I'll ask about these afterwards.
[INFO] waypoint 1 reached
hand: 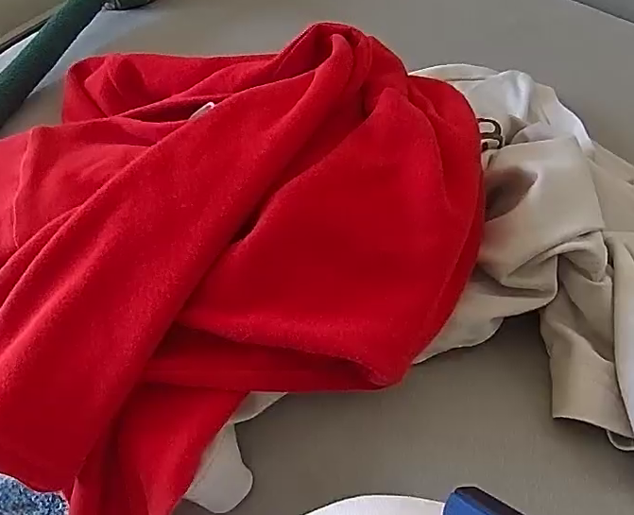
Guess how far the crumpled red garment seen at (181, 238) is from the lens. around 25.8 centimetres
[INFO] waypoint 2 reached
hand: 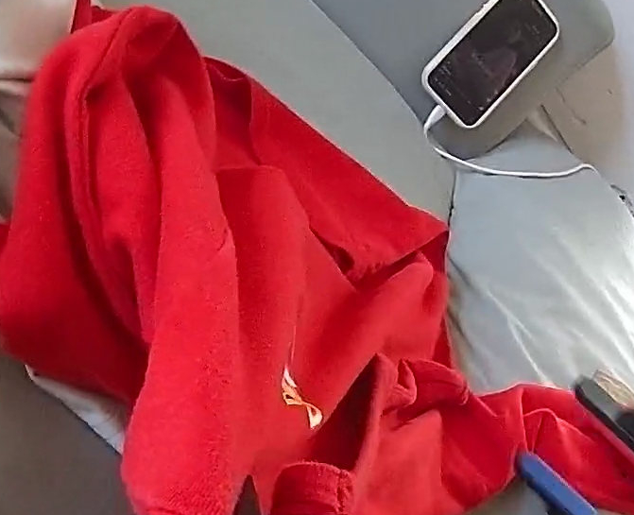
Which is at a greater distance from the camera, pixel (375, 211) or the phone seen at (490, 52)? the phone seen at (490, 52)
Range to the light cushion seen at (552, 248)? around 66.7 centimetres
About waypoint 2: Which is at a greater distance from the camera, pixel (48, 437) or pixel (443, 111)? pixel (443, 111)
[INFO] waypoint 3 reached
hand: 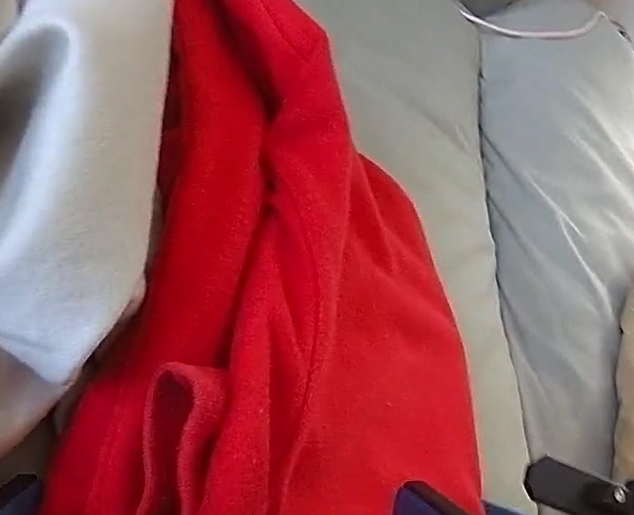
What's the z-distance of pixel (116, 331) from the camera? around 14.2 centimetres
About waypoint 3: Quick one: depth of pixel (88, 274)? around 11.1 centimetres
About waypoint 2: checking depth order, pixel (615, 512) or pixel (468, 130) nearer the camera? pixel (615, 512)
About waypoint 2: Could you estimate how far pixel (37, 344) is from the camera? around 19.5 centimetres
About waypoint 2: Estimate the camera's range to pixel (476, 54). around 69.1 centimetres
